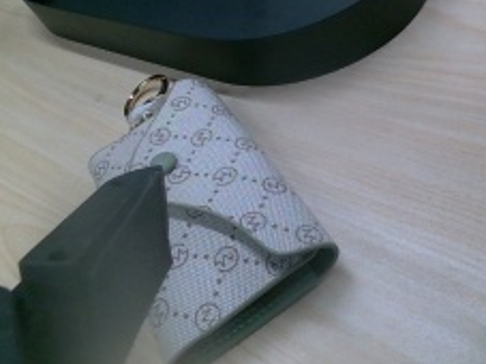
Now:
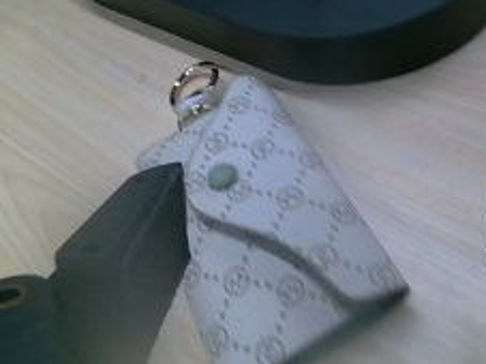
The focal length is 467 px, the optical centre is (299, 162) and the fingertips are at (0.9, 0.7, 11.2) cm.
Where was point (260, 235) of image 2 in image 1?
[197, 211]
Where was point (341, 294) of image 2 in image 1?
[269, 252]
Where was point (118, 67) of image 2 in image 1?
[77, 89]
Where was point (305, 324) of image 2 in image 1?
[239, 287]
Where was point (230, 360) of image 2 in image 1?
[170, 329]
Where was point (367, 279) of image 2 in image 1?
[293, 237]
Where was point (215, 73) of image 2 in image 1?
[164, 84]
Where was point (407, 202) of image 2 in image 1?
[341, 178]
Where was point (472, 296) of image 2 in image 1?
[400, 254]
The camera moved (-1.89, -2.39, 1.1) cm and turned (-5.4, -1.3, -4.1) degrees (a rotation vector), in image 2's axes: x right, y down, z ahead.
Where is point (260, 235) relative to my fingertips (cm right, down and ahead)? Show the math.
Match in image 1: (197, 211)
Lens distortion: small
Corrected for the turn = (197, 211) rotated by (5.4, 1.3, 4.1) degrees = (207, 160)
Parallax in y = 160 − 235 = -75 px
Pixels from centre = 160 − 162 = -2 px
Depth = (focal length × move down − pixels from centre × move ahead) ÷ parallax = (467 × (-2.39) − (-2) × 1.1) ÷ (-75) = (-1116.13 − (-2.2)) ÷ (-75) = -1113.93 ÷ (-75) = 14.9 cm
Right of the camera = (x − centre x) × depth ÷ focal length = (260 − 299) × 14.9 ÷ 467 = -1.2 cm
Down from the camera = (y − centre y) × depth ÷ focal length = (235 − 162) × 14.9 ÷ 467 = 2.3 cm
From the fingertips = (right, down, depth) − fingertips = (-1.2, 2.3, 14.9) − (0.9, 0.7, 11.2) = (-2.1, 1.6, 3.7) cm
Between the fingers? no
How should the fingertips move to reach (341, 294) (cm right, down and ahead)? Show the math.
Match in image 1: (269, 252)
Lens distortion: small
Corrected for the turn = (269, 252) rotated by (5.4, 1.3, 4.1) degrees = (275, 205)
Parallax in y = 205 − 294 = -89 px
Pixels from centre = 205 − 162 = 43 px
Depth = (focal length × move down − pixels from centre × move ahead) ÷ parallax = (467 × (-2.39) − 43 × 1.1) ÷ (-89) = (-1116.13 − 47.3) ÷ (-89) = -1163.43 ÷ (-89) = 13.1 cm
Right of the camera = (x − centre x) × depth ÷ focal length = (341 − 299) × 13.1 ÷ 467 = 1.2 cm
Down from the camera = (y − centre y) × depth ÷ focal length = (294 − 162) × 13.1 ÷ 467 = 3.7 cm
From the fingertips = (right, down, depth) − fingertips = (1.2, 3.7, 13.1) − (0.9, 0.7, 11.2) = (0.3, 3.0, 1.9) cm
Between the fingers? no
